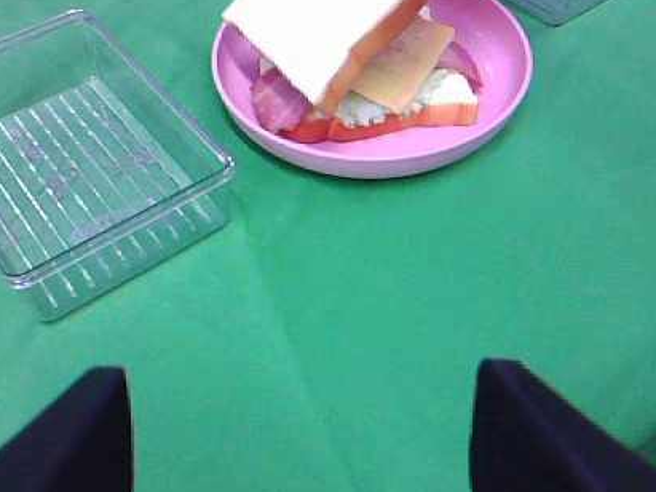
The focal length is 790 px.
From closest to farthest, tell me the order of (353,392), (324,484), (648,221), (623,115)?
(324,484) < (353,392) < (648,221) < (623,115)

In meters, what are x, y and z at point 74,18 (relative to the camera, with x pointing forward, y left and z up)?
(0.517, 0.170, 0.152)

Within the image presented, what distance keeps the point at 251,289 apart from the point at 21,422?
0.14m

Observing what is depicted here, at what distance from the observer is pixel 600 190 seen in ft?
1.60

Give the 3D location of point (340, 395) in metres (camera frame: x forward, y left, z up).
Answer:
(0.400, -0.006, -0.075)

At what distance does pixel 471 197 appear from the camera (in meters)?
0.48

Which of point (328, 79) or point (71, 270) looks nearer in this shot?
point (71, 270)

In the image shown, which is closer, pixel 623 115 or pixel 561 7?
pixel 623 115

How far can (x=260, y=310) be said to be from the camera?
43.1 centimetres

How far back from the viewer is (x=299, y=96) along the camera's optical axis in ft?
1.61

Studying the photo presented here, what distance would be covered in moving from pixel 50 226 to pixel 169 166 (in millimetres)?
81

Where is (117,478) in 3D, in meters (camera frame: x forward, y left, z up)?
(0.111, 0.029, -0.032)

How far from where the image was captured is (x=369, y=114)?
19.47 inches

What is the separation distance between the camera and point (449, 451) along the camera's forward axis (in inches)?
15.11

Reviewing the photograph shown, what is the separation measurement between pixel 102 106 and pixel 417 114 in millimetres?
214

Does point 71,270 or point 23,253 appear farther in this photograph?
point 23,253

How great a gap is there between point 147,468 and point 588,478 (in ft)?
1.06

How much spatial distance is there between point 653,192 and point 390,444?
0.23 m

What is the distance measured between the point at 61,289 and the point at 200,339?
78 mm

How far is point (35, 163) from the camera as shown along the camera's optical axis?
0.50 meters

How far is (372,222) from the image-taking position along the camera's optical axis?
18.49 inches

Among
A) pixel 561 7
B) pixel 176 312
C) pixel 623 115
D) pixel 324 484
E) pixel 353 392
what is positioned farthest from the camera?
pixel 561 7

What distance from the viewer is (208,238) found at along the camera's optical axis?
462mm
